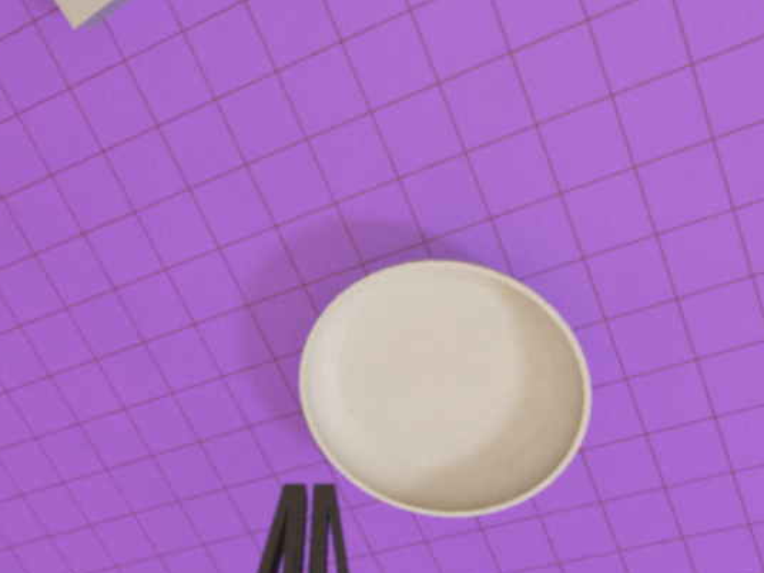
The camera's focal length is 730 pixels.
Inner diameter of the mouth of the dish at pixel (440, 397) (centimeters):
6.0
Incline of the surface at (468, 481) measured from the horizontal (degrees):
38
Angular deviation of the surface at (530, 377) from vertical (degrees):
90
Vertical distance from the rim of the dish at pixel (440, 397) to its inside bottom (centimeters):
0.8
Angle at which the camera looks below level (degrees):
67
